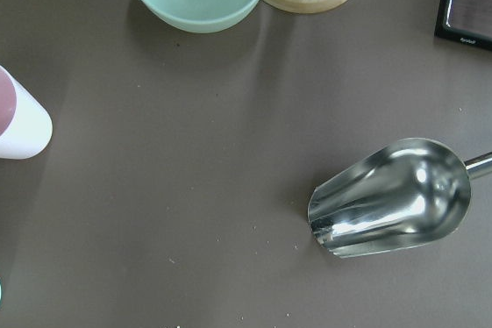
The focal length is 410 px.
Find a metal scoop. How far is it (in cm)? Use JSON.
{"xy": [394, 197], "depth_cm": 37.5}
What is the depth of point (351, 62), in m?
0.427
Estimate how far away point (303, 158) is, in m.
0.408
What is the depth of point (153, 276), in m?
0.381
